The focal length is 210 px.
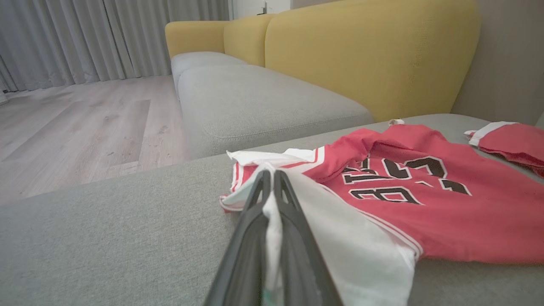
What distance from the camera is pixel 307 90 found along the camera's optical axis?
76.9cm

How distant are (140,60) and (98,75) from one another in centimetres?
58.1

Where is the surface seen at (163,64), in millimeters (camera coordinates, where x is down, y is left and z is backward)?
(-1426, 1574, -2998)

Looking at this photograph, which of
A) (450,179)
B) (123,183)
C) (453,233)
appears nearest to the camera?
(453,233)

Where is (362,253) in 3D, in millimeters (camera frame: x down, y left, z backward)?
(55, -55, -124)

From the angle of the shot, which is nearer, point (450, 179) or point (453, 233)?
point (453, 233)

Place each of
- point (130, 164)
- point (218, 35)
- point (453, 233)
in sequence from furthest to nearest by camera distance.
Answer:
point (218, 35)
point (130, 164)
point (453, 233)

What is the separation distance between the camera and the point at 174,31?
2.218 m

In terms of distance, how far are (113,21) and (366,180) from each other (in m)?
3.614

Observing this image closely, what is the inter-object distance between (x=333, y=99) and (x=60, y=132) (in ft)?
5.719

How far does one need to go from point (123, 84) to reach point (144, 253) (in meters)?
3.098

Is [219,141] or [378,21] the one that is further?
[378,21]

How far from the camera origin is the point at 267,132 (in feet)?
1.741

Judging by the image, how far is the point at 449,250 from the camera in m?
0.160

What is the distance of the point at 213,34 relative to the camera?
7.624 feet

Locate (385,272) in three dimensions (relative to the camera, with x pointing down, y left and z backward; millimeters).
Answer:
(69, -72, -128)

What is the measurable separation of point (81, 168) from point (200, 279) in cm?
117.9

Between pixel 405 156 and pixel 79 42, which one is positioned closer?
pixel 405 156

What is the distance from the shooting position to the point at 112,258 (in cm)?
18.0

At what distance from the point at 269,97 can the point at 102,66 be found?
3.221 metres

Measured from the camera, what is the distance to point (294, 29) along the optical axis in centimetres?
108.4

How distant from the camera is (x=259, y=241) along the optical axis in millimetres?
70

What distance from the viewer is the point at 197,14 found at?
2890mm
